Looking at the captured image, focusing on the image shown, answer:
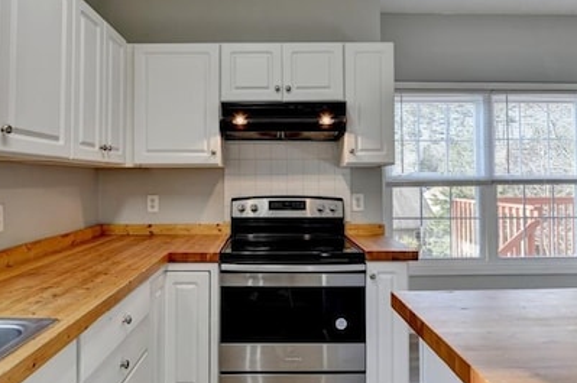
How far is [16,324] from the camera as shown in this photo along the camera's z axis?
107 cm

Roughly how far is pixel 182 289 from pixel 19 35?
1314 mm

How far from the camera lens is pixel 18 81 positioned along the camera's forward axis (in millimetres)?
1373

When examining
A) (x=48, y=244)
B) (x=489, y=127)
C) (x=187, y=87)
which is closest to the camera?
(x=48, y=244)

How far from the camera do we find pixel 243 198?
274 cm

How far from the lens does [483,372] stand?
0.69 m

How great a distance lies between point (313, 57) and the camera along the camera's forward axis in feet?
8.08

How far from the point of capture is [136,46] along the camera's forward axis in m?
2.44

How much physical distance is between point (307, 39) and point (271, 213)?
1.16 m

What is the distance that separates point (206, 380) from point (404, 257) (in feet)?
3.85

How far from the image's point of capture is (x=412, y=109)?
138 inches

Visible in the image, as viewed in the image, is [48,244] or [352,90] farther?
[352,90]

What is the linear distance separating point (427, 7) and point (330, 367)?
2.78m

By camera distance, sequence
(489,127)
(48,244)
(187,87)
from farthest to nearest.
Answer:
(489,127) > (187,87) > (48,244)

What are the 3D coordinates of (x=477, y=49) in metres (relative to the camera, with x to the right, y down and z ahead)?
(1.57, -1.17, 3.48)

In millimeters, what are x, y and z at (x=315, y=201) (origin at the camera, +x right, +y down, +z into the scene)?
(176, 62, 2706)

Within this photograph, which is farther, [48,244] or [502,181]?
[502,181]

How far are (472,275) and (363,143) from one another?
177 centimetres

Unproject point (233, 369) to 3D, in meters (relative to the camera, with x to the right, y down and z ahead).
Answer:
(-0.27, 0.89, 2.15)

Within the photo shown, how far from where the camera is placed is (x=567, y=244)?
356 centimetres

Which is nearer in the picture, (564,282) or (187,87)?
(187,87)

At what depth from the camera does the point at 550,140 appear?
3.54 metres

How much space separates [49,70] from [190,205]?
4.41 ft
